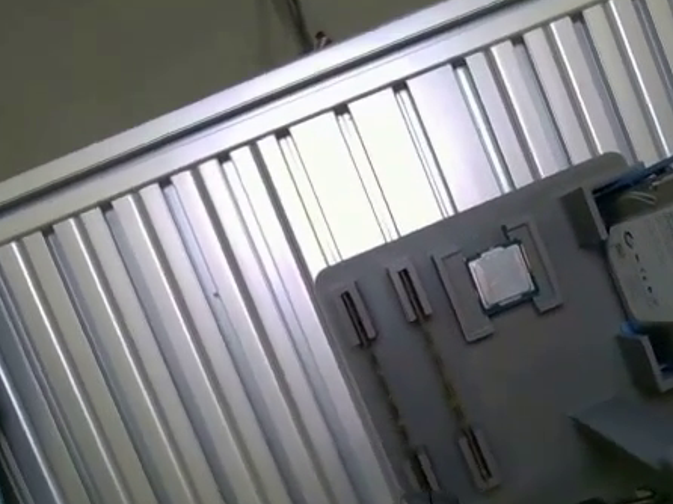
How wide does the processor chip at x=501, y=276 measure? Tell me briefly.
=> In reality, the processor chip at x=501, y=276 is 1.3 inches wide.
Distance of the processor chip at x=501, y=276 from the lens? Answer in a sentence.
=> Judging by eye, the processor chip at x=501, y=276 is 14.1 inches from the camera.
